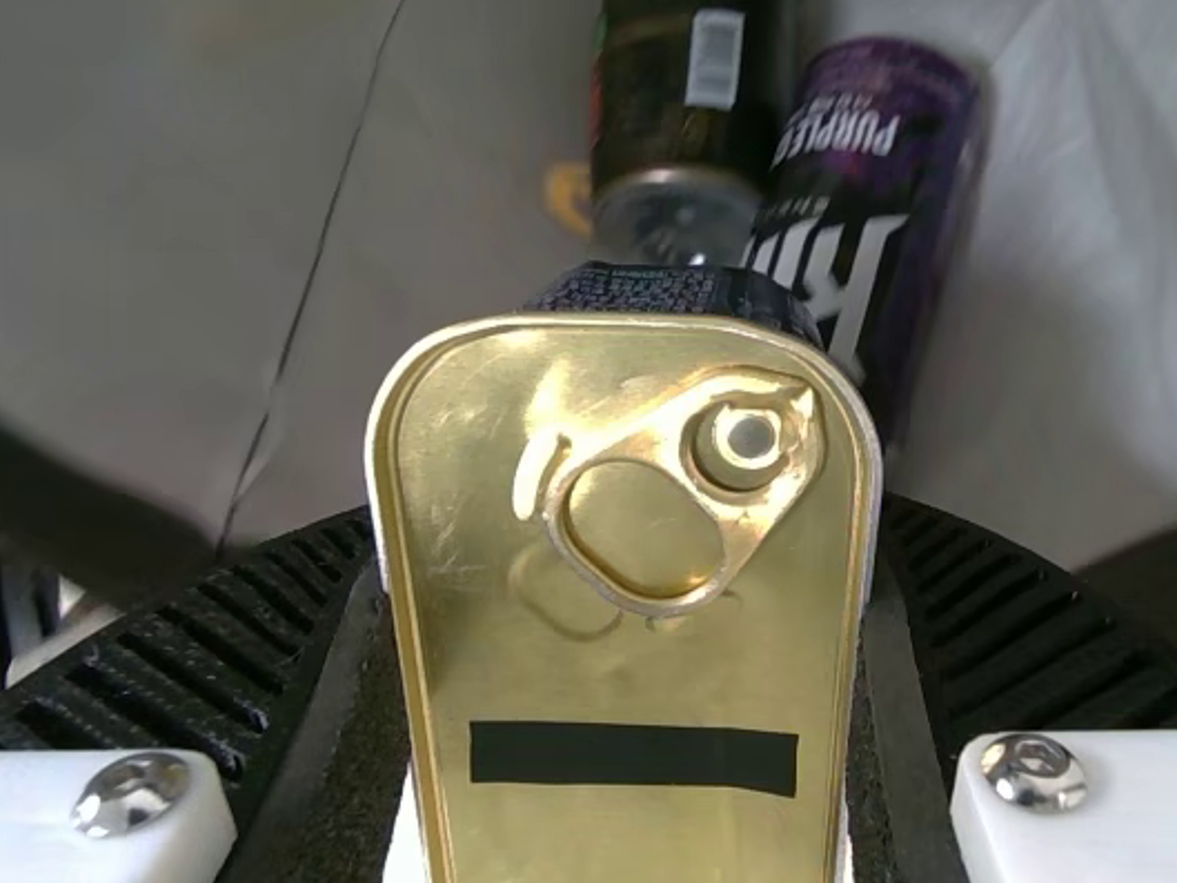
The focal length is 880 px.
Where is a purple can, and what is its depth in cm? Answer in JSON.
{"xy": [871, 170], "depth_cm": 23.7}
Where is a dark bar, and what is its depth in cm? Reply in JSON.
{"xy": [510, 752], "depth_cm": 10.2}
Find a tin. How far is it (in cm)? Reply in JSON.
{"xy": [624, 503], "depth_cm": 9.4}
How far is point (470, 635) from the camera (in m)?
0.10
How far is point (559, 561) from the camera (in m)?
0.10
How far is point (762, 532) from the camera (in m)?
0.09
